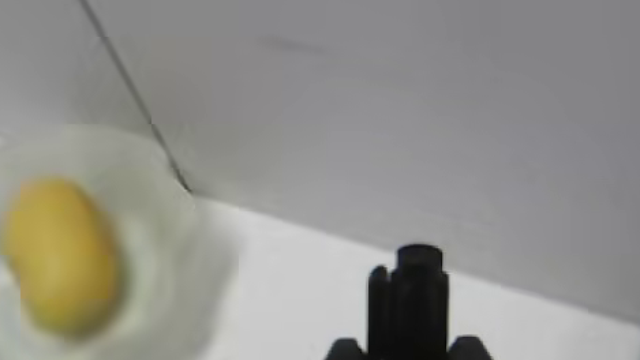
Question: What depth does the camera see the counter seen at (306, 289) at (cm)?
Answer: 43.3cm

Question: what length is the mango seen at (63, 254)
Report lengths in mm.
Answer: 104mm

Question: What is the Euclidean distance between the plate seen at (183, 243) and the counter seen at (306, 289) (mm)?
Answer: 95mm

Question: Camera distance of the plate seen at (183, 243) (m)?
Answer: 0.456m

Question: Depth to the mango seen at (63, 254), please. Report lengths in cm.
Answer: 40.9cm

